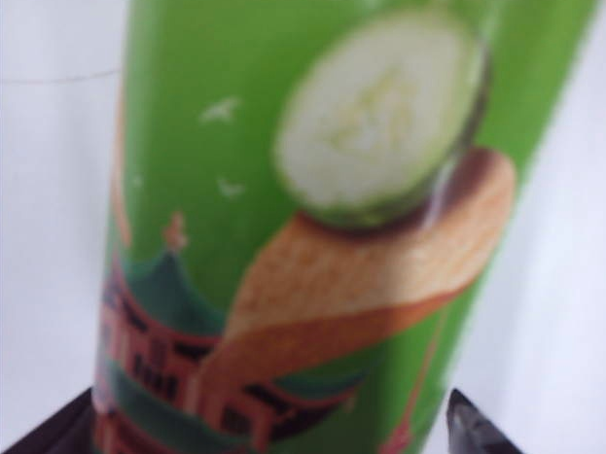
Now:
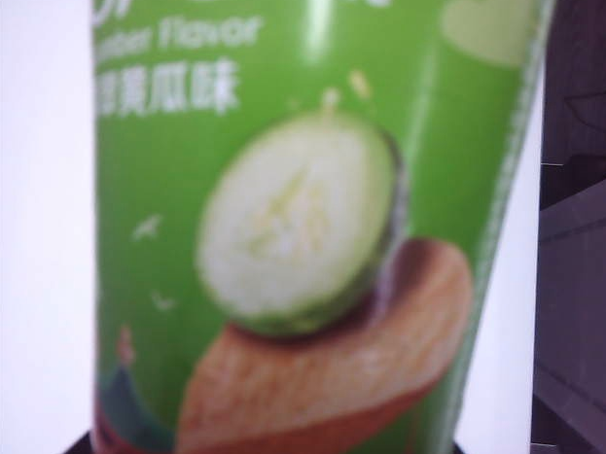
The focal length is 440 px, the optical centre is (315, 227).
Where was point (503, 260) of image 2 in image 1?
out of view
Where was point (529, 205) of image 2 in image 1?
out of view
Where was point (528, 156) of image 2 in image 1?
out of view
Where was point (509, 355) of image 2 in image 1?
out of view
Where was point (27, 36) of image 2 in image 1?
out of view
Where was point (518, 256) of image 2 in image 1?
out of view
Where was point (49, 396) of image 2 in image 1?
out of view
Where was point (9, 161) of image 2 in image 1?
out of view
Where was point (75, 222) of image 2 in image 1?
out of view
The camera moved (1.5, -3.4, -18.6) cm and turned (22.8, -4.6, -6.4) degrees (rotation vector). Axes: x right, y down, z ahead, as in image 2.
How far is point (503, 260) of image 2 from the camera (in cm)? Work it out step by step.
In image 1: out of view, so can't triangulate
Depth by eye ≈ 30.0 cm
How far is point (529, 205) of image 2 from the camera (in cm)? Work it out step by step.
In image 1: out of view, so can't triangulate
Depth by eye ≈ 30.1 cm
